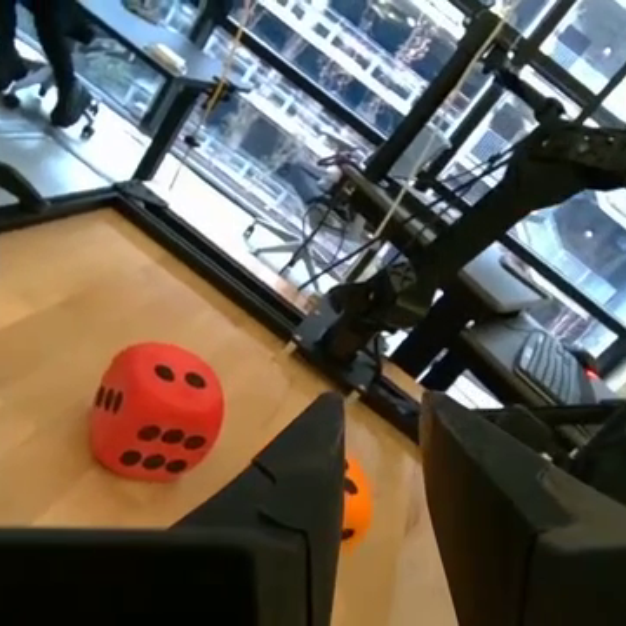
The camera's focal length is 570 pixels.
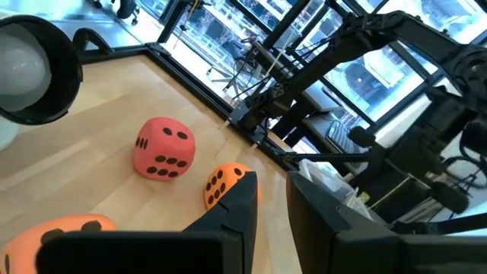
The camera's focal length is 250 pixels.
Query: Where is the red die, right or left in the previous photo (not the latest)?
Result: left
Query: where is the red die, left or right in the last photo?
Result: left
